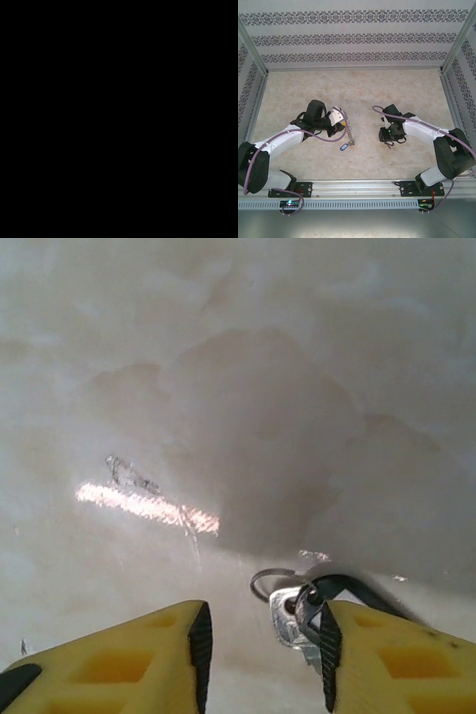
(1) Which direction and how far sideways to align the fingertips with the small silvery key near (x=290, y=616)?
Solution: right: 0.7 cm
